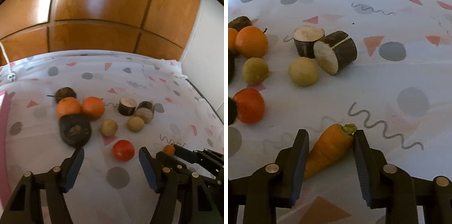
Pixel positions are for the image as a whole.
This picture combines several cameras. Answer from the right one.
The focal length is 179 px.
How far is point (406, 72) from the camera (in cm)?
16.6
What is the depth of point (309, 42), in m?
0.171
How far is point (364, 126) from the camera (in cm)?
13.5
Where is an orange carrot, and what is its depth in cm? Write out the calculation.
Position in the image: (332, 150)
Edges: (315, 142), (340, 159)
Size in pixels = √((340 − 315)² + (159 − 142)²) = 30 px
Physical size ≈ 2.0 cm
Distance = focal length × physical size ÷ size in pixels = 179 × 2.0 ÷ 30 = 11.9 cm
